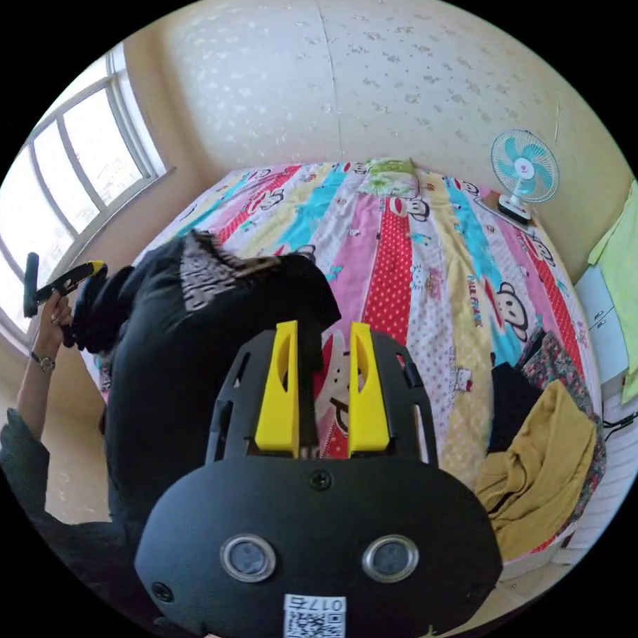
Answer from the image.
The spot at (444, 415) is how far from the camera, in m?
0.27
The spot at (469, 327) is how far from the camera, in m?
0.34
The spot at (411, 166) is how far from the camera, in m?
0.70
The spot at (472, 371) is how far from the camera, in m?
0.29
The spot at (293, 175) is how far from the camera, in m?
0.88
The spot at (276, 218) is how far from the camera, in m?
0.63
